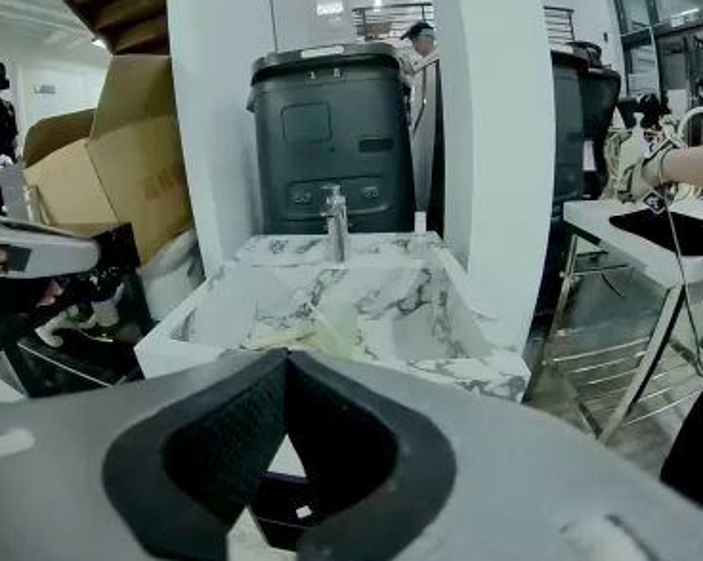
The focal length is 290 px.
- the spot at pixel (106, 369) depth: 30.9 inches
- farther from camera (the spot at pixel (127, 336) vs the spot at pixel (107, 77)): The spot at pixel (127, 336)
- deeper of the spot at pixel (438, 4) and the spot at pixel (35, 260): The spot at pixel (438, 4)
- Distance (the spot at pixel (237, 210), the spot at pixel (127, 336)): 27.2 inches
